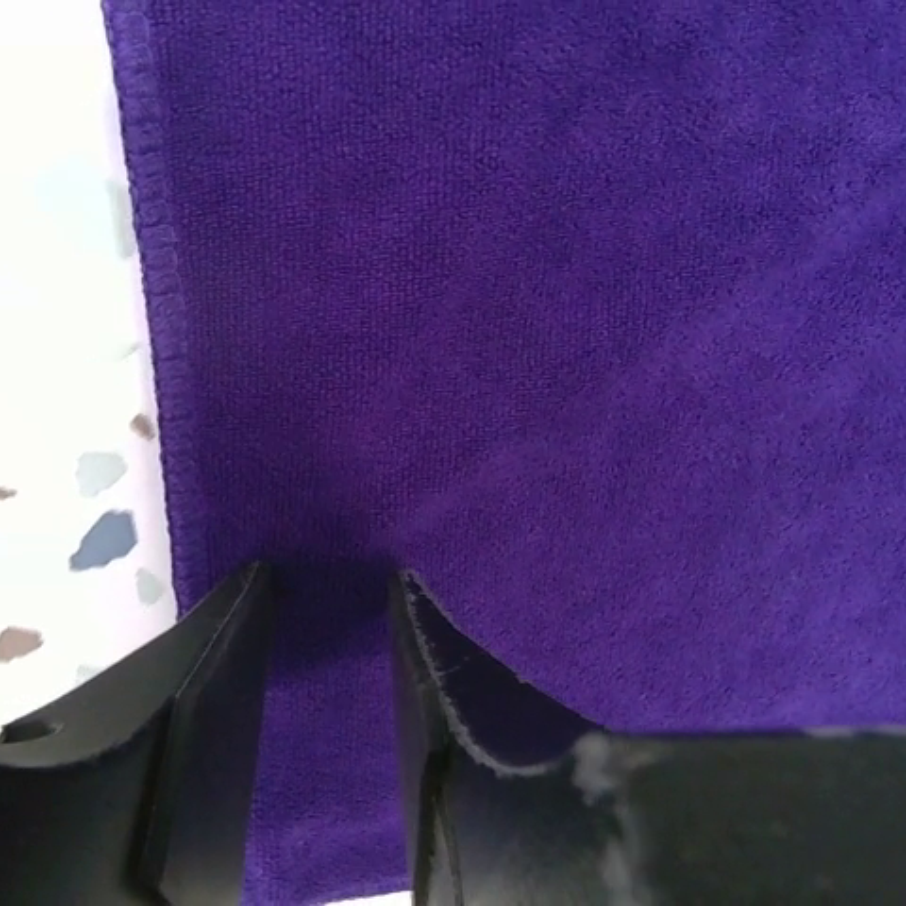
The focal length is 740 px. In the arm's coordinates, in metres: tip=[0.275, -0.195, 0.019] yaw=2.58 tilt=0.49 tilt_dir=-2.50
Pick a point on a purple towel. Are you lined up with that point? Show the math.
Purple towel: pixel (553, 306)
Spot straight below the gripper: (324, 574)
Offset right in the picture ≈ 0.043 m
Offset up in the picture ≈ 0.053 m
Picture right, in the arm's axes = (cos(yaw), sin(yaw)) = (cos(2.58), sin(2.58)) = (-0.846, 0.533)
Picture up, in the arm's axes = (-sin(yaw), cos(yaw)) = (-0.533, -0.846)
Move = offset right · picture right + offset up · picture up = 0.043 · (-0.846, 0.533) + 0.053 · (-0.533, -0.846) = (-0.065, -0.022) m
Target = tip + move = (0.275, -0.195) + (-0.065, -0.022) = (0.210, -0.217) m
Length of the move = √((-0.065)² + (-0.022)²) = 0.069 m
Lined up (within 0.02 m)? 0.069 ≥ 0.02, so no
